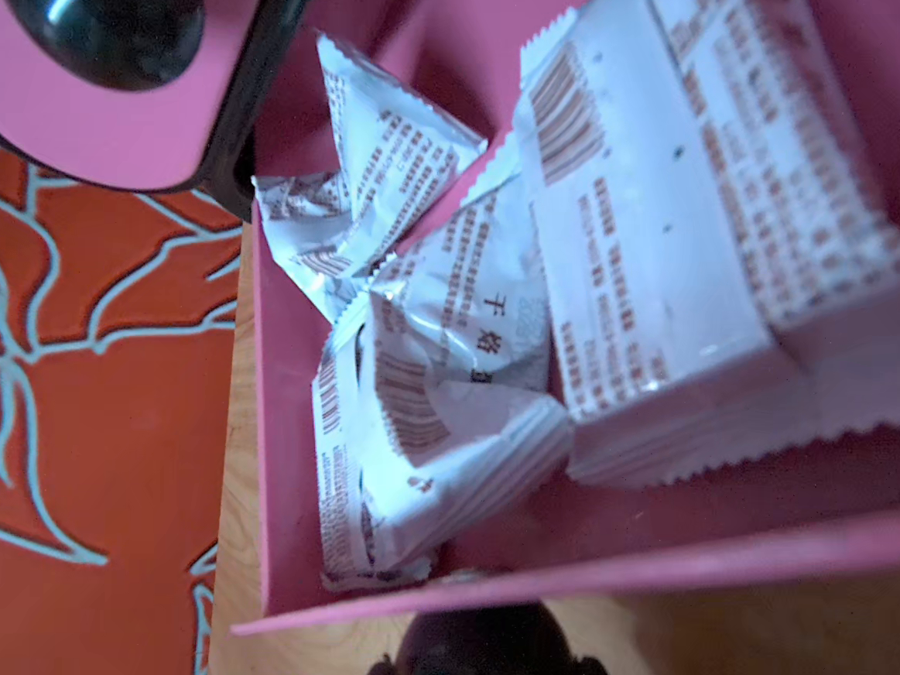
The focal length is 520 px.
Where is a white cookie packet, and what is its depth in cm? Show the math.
Location: (338, 218)
Opposite edges: (268, 243), (408, 87)
Apparent span = √((408 − 268)² + (243 − 87)²) = 210 px
Actual span ≈ 6.2 cm
Depth = focal length × actual span / apparent span = 520 × 6.2 / 210 = 15.4 cm
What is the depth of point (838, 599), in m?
0.077
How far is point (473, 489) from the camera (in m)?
0.099
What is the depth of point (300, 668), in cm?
24.3
